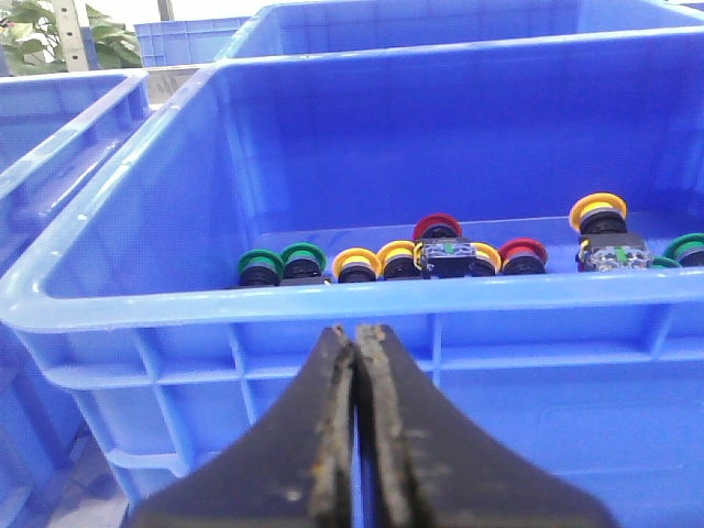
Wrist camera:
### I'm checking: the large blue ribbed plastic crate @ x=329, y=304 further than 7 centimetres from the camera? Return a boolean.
True

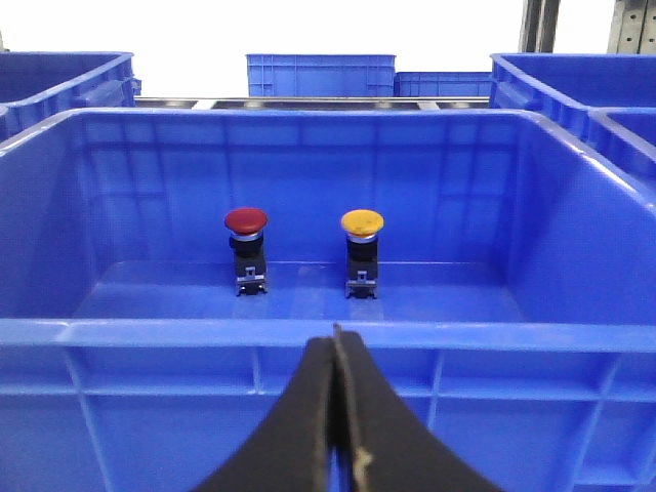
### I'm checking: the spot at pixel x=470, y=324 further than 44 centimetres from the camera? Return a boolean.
False

